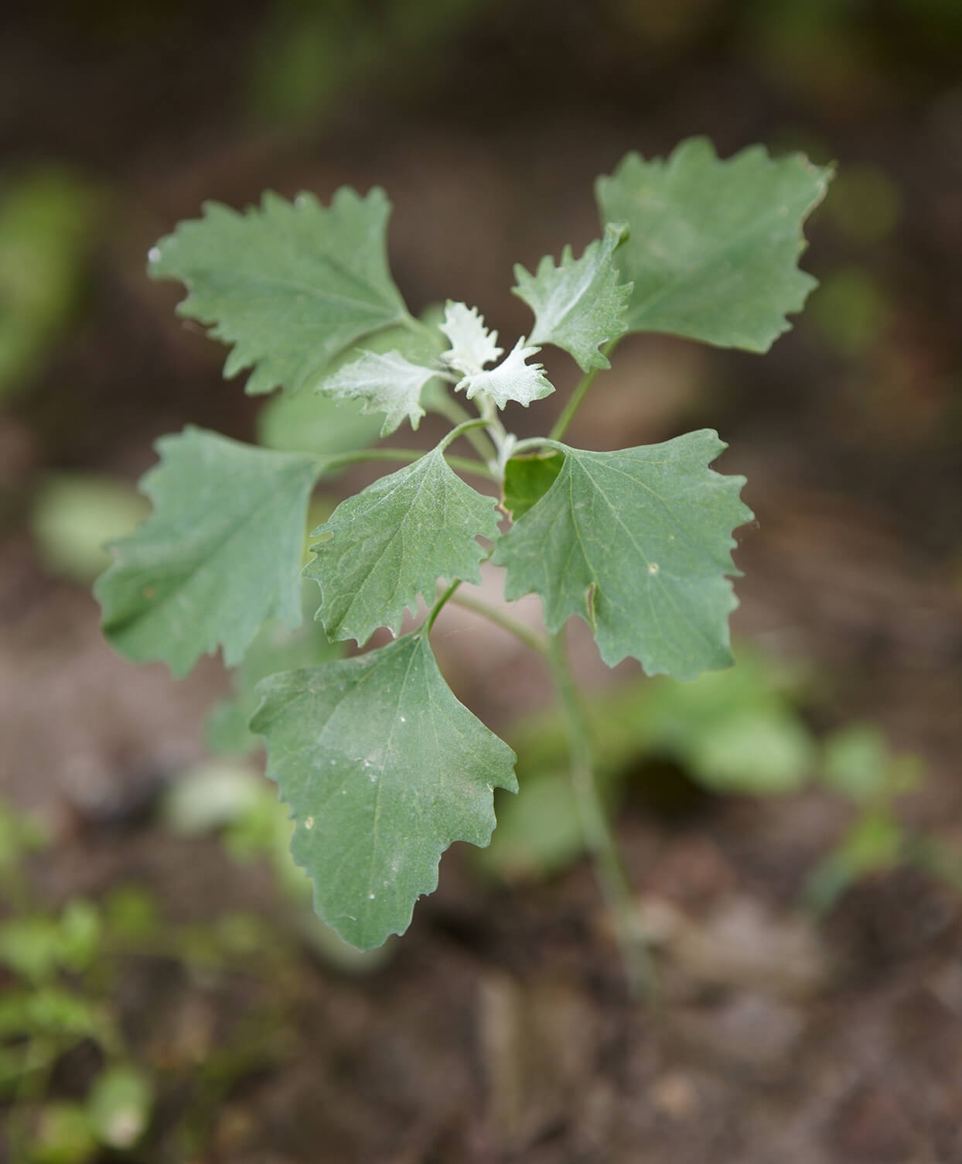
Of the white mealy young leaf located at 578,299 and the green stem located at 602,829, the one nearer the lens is the white mealy young leaf.
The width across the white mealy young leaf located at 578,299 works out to seventeen millimetres.
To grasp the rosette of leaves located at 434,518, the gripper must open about one hundred eighteen millimetres.
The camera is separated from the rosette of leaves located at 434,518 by two hundred nine millimetres.
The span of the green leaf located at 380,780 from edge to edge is forty-four millimetres.
